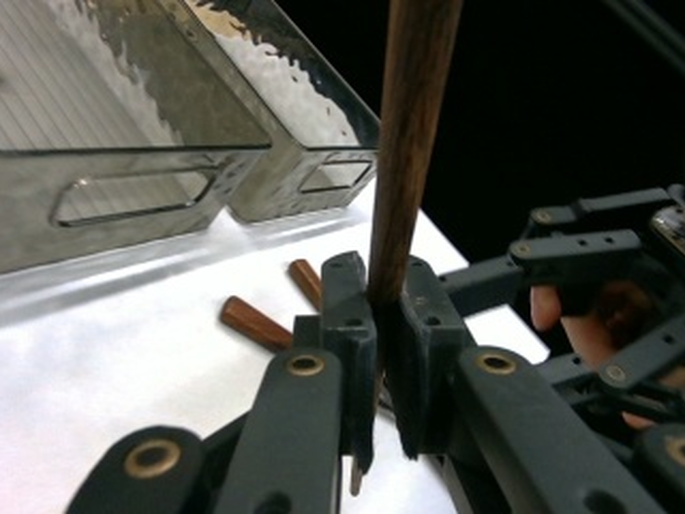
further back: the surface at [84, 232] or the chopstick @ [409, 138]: surface at [84, 232]
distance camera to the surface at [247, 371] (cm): 25.0
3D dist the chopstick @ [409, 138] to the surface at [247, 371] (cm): 20.9
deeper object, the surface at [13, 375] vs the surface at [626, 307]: surface at [626, 307]
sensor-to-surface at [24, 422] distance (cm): 17.0
